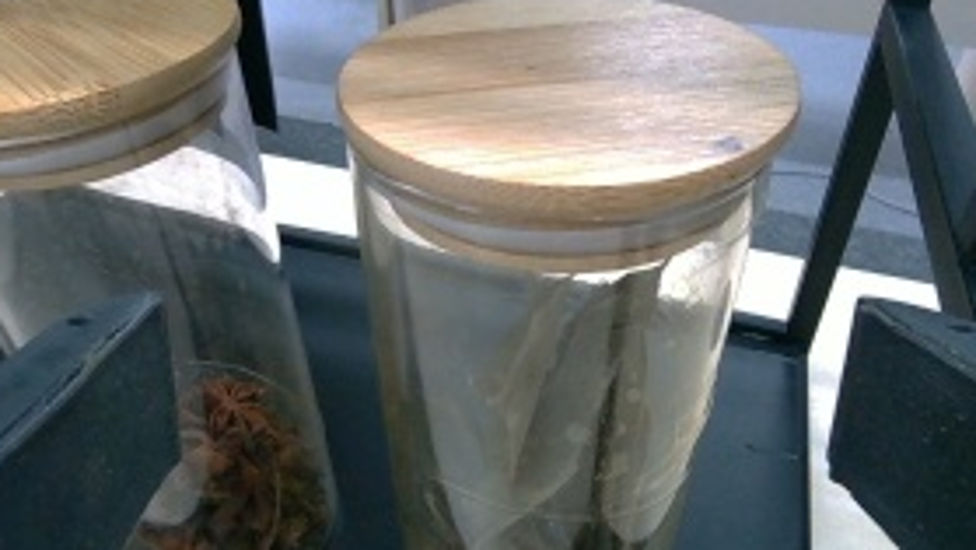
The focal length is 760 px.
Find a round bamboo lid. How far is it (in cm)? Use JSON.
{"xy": [557, 110], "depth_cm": 10.3}
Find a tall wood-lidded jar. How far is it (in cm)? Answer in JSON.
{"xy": [57, 106], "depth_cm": 11.8}
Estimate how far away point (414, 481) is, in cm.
14.9
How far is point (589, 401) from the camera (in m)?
0.119
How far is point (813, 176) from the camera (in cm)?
164.3
